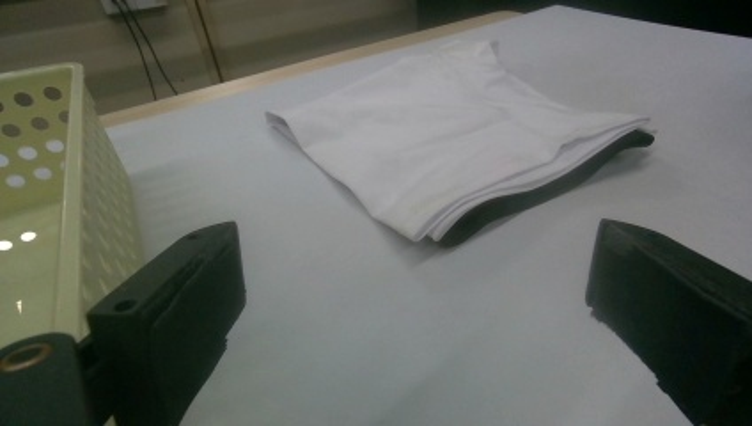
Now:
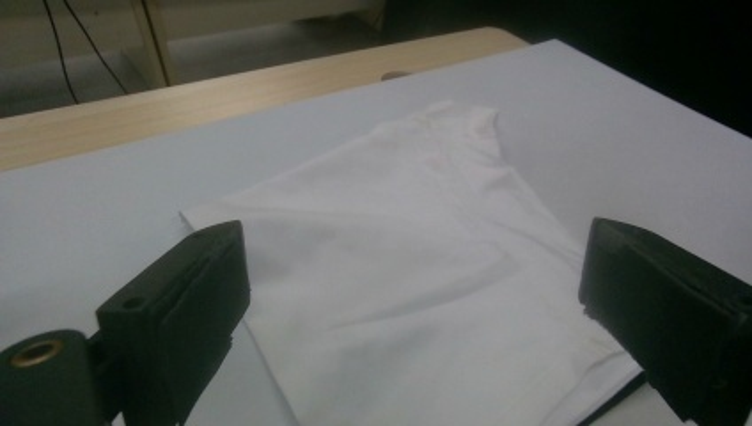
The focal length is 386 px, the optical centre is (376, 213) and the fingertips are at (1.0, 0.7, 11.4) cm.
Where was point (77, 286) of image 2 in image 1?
[200, 159]
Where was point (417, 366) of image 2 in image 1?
[434, 164]
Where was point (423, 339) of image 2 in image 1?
[438, 153]
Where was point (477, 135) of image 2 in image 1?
[479, 56]
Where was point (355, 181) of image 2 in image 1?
[387, 89]
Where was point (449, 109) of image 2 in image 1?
[457, 45]
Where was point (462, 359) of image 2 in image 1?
[465, 158]
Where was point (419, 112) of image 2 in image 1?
[434, 50]
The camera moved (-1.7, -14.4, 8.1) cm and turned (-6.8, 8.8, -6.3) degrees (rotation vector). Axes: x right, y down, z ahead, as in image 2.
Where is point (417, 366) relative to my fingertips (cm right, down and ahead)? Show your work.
In image 1: (434, 164)
Lens distortion: small
Without the rotation = (434, 164) rotated by (6.8, -8.8, 6.3) degrees = (383, 121)
Shift in y = 121 − 366 = -245 px
Pixels from centre = 121 − 213 = -92 px
Depth = (focal length × move down − pixels from centre × move ahead) ÷ shift = (386 × (-14.4) − (-92) × 8.1) ÷ (-245) = (-5558.4 − (-745.2)) ÷ (-245) = -4813.2 ÷ (-245) = 19.6 cm
Right of the camera = (x − centre x) × depth ÷ focal length = (417 − 376) × 19.6 ÷ 386 = 2.1 cm
Down from the camera = (y − centre y) × depth ÷ focal length = (366 − 213) × 19.6 ÷ 386 = 7.8 cm
Offset = (right, down, depth) − fingertips = (2.1, 7.8, 19.6) − (1.0, 0.7, 11.4) = (1.1, 7.1, 8.2) cm
Between the fingers? no
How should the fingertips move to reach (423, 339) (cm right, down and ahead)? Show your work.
In image 1: (438, 153)
Lens distortion: small
Without the rotation = (438, 153) rotated by (6.8, -8.8, 6.3) degrees = (388, 110)
Shift in y = 110 − 339 = -229 px
Pixels from centre = 110 − 213 = -103 px
Depth = (focal length × move down − pixels from centre × move ahead) ÷ shift = (386 × (-14.4) − (-103) × 8.1) ÷ (-229) = (-5558.4 − (-834.3)) ÷ (-229) = -4724.1 ÷ (-229) = 20.6 cm
Right of the camera = (x − centre x) × depth ÷ focal length = (423 − 376) × 20.6 ÷ 386 = 2.5 cm
Down from the camera = (y − centre y) × depth ÷ focal length = (339 − 213) × 20.6 ÷ 386 = 6.7 cm
Offset = (right, down, depth) − fingertips = (2.5, 6.7, 20.6) − (1.0, 0.7, 11.4) = (1.5, 6.0, 9.2) cm
Between the fingers? no
